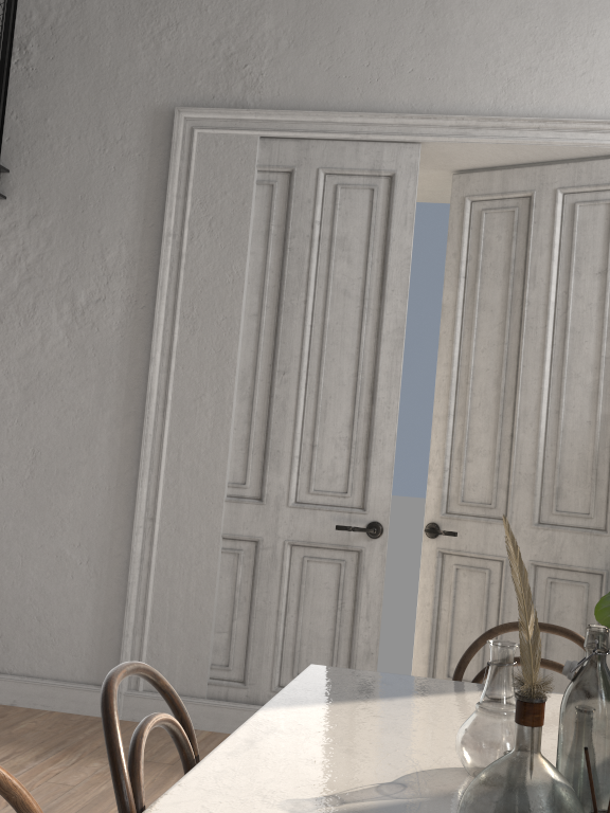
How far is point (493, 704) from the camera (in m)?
1.494
